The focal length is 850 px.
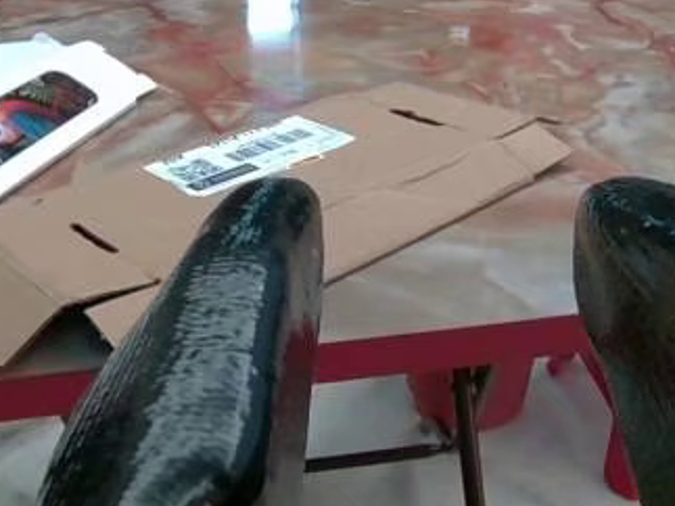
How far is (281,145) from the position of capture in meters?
0.437

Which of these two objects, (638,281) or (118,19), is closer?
(638,281)

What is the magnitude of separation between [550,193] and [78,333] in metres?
0.223

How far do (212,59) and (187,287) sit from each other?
1.901ft

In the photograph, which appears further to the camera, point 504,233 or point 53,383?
point 504,233

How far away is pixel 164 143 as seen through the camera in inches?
18.75

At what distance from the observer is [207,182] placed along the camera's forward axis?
0.401 m

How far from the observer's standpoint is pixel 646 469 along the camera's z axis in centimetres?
8.3

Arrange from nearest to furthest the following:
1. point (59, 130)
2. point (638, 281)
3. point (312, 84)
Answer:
1. point (638, 281)
2. point (59, 130)
3. point (312, 84)

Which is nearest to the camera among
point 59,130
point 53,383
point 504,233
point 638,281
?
point 638,281

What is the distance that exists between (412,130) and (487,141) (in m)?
0.041

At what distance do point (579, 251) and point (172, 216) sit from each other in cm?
28.8

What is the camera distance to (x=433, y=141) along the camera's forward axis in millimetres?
434

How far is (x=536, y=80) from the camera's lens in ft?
1.815

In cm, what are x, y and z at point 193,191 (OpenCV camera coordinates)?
(-6.7, -2.9, 39.1)

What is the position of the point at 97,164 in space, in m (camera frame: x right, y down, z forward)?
(-0.129, -0.048, 0.453)

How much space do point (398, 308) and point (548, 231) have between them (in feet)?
0.294

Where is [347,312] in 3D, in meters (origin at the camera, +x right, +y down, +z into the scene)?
(0.004, 0.022, 0.314)

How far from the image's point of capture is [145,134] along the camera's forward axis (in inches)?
19.33

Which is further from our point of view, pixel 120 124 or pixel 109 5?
pixel 109 5

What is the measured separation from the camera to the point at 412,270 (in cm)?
33.9

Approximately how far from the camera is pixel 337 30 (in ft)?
2.255
